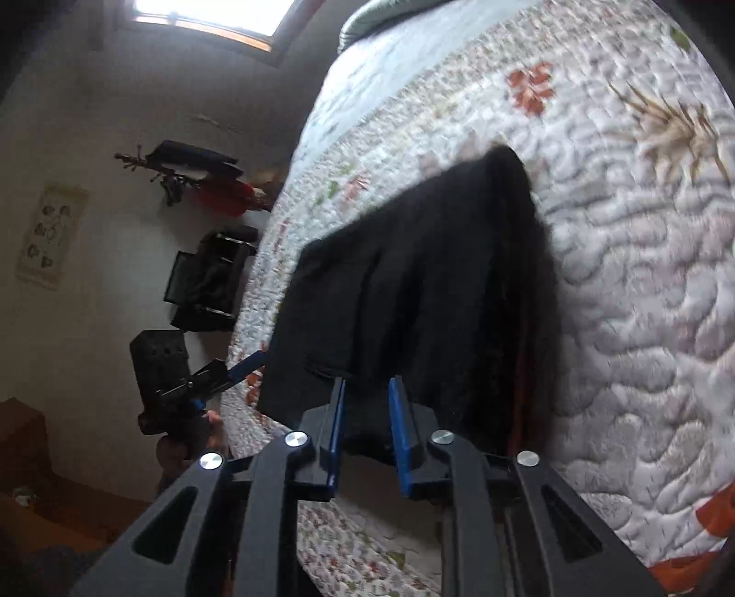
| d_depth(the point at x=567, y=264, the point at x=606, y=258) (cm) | 2.1 |
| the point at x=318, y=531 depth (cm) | 24.9 |
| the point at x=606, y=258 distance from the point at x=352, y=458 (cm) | 25.4 |
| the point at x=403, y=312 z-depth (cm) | 15.2 |
